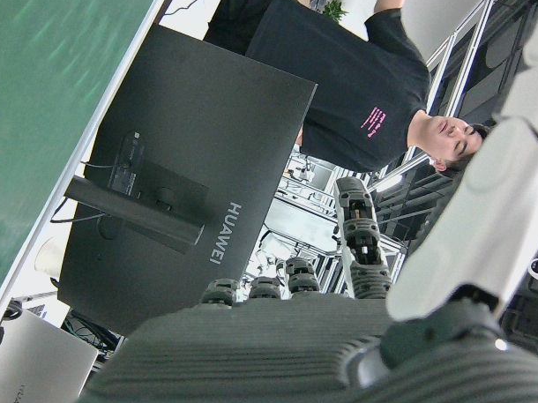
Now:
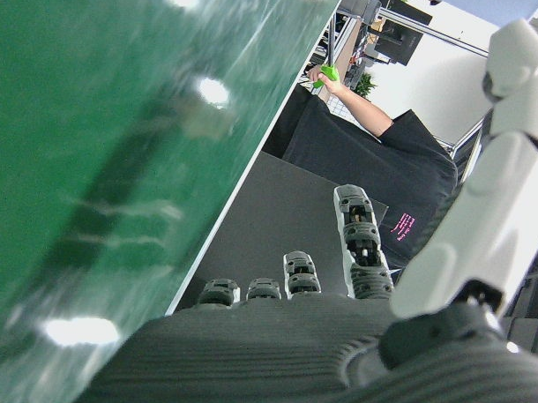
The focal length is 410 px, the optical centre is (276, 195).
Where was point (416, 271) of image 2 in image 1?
on the gripper
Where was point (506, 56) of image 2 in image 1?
out of view
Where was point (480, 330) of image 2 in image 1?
on the gripper
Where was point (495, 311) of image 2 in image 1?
on the gripper
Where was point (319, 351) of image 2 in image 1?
on the gripper
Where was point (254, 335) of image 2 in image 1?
on the gripper
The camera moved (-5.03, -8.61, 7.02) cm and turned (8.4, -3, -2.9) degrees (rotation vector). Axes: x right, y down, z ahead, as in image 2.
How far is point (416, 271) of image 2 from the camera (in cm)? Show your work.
In image 1: it moves with the camera, so can't triangulate
Estimated depth ≈ 8.0 cm
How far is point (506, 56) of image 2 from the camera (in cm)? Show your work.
In image 1: out of view, so can't triangulate
Estimated depth ≈ 9.2 cm
